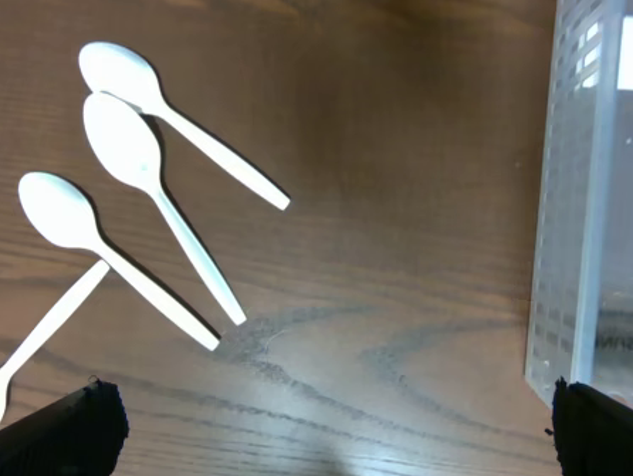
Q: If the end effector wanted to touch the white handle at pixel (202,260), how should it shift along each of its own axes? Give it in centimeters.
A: 8.4 left, then 6.7 down, then 19.0 forward
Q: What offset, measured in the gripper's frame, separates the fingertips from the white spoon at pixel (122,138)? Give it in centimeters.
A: 13.2 left, then 0.5 up, then 21.7 forward
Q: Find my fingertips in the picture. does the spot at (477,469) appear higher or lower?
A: lower
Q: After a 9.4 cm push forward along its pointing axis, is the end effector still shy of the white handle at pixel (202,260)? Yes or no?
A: yes
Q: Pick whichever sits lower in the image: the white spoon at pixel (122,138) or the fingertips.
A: the fingertips
